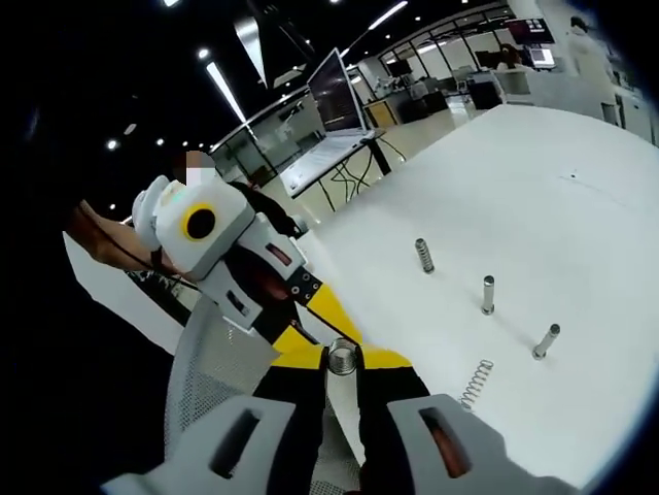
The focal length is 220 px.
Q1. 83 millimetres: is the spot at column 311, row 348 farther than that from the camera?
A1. Yes

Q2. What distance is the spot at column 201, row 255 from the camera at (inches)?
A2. Approximately 5 inches

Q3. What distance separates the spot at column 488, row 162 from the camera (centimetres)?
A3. Approximately 40 centimetres

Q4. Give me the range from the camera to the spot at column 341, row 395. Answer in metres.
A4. Approximately 0.23 metres

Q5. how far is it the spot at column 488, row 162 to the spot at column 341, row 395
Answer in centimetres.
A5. Approximately 56 centimetres

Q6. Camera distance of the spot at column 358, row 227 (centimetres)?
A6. Approximately 49 centimetres

